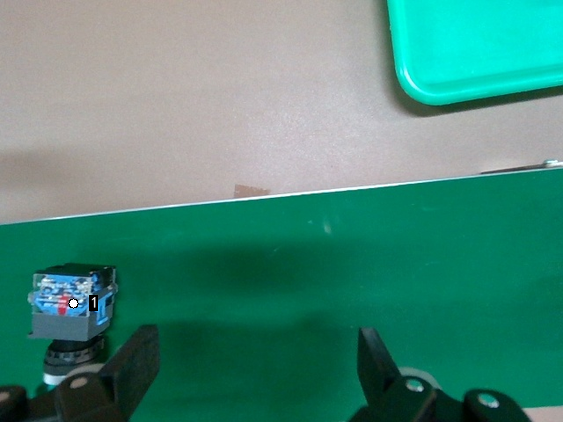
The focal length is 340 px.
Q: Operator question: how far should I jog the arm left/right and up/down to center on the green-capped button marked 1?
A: left 10.8 cm and up 0.5 cm
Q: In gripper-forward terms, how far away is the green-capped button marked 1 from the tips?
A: 2.8 cm
